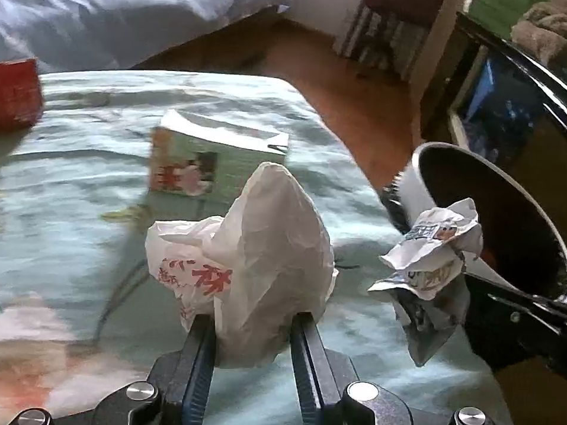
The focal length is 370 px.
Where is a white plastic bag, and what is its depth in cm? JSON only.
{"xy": [259, 266], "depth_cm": 11.1}
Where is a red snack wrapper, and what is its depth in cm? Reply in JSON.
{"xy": [8, 89], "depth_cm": 22.2}
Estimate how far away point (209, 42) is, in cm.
112.3
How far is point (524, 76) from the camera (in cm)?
60.2
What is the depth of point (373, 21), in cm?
205.0
